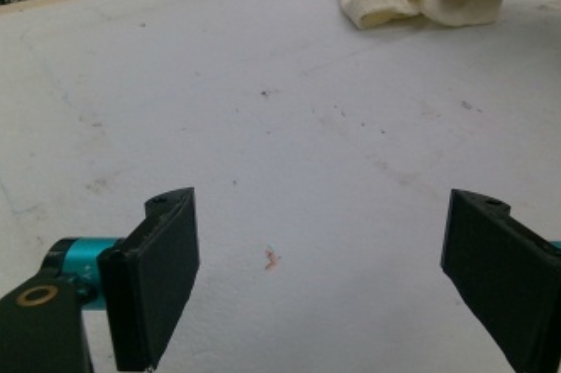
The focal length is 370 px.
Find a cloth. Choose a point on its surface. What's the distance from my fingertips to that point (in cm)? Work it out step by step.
Where the fingertips would meet: pixel (317, 218), depth ≈ 11.4 cm
Cloth: pixel (379, 12), depth ≈ 33.0 cm
Forward = object depth - fingertip depth = 33.0 - 11.4 = 21.6 cm
Right of the fingertips ≈ 7.5 cm
Down from the fingertips ≈ -17.2 cm
Straight-line distance = sqrt(forward^2 + right^2 + down^2) = sqrt(21.6^2 + 7.5^2 + (-17.2)^2) = 28.6 cm
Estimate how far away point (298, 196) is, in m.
0.204
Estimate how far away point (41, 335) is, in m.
0.055
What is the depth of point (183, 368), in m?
0.144
